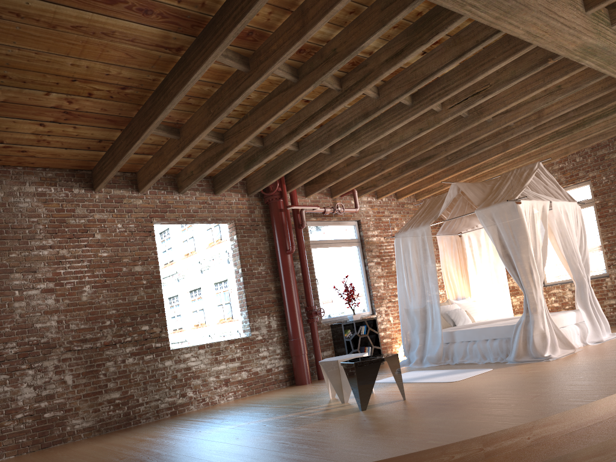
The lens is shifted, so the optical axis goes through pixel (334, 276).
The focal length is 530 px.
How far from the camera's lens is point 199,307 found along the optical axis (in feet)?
107

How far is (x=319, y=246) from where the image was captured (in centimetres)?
936

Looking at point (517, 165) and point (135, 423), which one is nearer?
point (135, 423)

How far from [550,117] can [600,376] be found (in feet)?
13.7

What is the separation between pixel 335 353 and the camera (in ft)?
29.8

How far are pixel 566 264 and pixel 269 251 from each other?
4663 millimetres

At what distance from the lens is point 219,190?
7.98m

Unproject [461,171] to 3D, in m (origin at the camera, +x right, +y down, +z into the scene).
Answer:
(2.28, -1.91, 9.57)

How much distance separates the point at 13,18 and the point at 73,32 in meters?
0.41

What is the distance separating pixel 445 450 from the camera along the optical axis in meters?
3.59

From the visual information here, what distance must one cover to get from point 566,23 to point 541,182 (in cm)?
355

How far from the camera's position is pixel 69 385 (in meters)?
6.41

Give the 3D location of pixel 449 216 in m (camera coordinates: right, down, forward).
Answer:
(1.96, -1.03, 9.05)

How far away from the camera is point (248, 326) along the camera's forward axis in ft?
26.7

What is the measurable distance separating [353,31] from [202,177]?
3.27 meters

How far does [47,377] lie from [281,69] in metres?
4.44

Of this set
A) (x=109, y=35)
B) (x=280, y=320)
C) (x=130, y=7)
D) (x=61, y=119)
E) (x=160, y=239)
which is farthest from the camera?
(x=160, y=239)

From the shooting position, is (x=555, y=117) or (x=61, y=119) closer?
(x=61, y=119)

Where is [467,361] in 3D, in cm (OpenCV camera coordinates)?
(190, 121, 757)

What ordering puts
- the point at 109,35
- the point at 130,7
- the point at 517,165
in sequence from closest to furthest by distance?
the point at 130,7 → the point at 109,35 → the point at 517,165

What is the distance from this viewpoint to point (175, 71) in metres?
4.92

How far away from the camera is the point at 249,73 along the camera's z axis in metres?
5.05

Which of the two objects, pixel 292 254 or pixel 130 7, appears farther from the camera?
pixel 292 254
